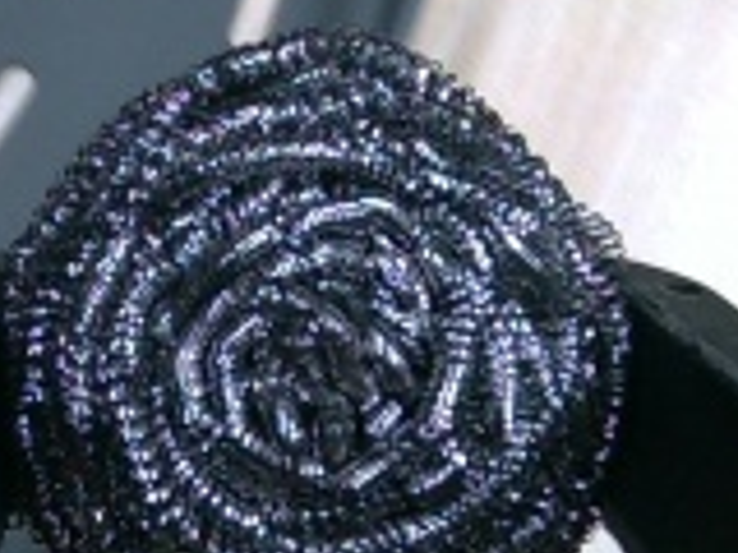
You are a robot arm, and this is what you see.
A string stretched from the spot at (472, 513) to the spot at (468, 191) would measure 2 centimetres.
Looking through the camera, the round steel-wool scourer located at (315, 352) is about 7 centimetres away.
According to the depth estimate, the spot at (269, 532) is 7 centimetres from the camera.
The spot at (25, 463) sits 7 centimetres from the camera.
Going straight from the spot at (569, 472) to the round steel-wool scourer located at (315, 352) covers 2 centimetres.
